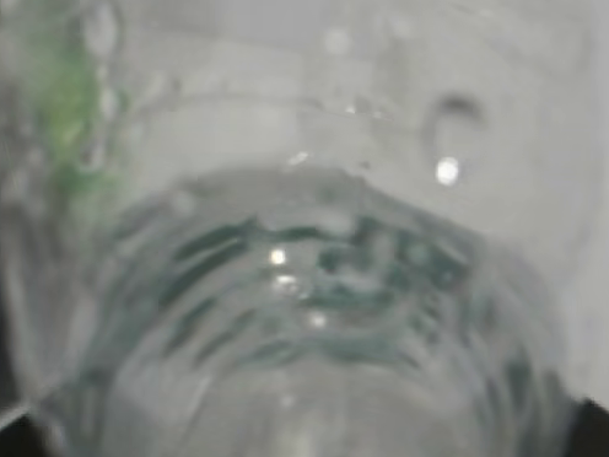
Prompt: From the camera, how far is the surface at (603,199) (mm)?
Response: 237 millimeters

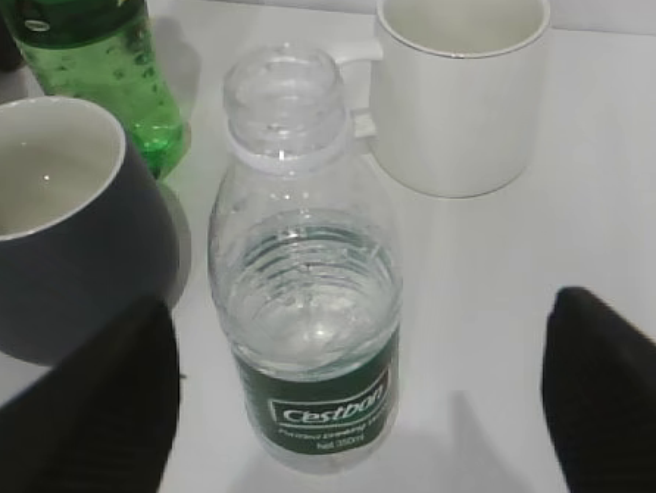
Prompt: From the camera, how far is the cestbon near (309,300) (mm)?
Response: 191 millimeters

